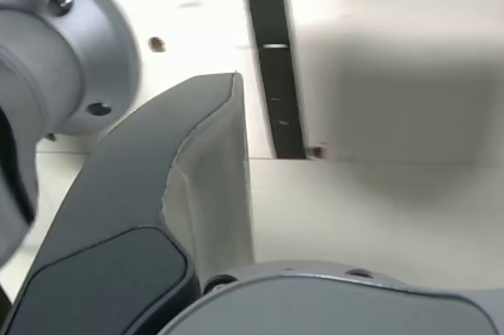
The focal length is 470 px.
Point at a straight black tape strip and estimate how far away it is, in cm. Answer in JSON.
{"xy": [265, 12], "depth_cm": 21.9}
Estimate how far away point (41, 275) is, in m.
0.07
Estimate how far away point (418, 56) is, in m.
0.21
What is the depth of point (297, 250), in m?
0.30
